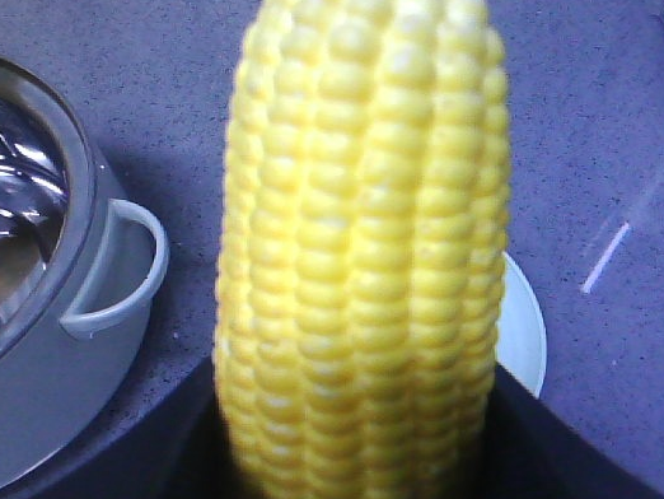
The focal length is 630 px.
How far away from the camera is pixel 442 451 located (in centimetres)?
9.4

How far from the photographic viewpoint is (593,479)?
0.08 m

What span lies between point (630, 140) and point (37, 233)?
0.45 m

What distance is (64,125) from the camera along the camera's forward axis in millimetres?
359

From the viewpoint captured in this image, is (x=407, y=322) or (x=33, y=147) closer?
(x=407, y=322)

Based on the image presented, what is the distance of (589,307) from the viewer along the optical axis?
430mm

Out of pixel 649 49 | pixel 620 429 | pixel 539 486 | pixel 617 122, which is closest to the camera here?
pixel 539 486

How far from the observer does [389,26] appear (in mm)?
82

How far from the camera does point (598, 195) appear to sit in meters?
0.48

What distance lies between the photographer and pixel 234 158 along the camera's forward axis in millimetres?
92

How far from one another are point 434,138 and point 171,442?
0.05m

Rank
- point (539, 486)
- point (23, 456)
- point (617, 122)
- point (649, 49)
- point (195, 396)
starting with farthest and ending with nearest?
point (649, 49)
point (617, 122)
point (23, 456)
point (195, 396)
point (539, 486)

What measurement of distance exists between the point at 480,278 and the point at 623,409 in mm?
357

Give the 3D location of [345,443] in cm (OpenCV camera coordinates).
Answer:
(0.2, 2.7, 8.9)

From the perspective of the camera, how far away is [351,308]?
0.09 m

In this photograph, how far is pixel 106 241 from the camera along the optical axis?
1.082 ft

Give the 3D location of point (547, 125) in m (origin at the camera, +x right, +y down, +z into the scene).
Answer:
(0.178, -0.103, 0.517)

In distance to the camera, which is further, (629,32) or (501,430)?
(629,32)

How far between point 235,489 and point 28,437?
296 millimetres

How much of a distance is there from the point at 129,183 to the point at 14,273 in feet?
0.36

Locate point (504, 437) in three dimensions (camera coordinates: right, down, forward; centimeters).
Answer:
(2.4, 2.7, 8.9)

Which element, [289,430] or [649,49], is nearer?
[289,430]

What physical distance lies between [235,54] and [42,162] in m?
0.23
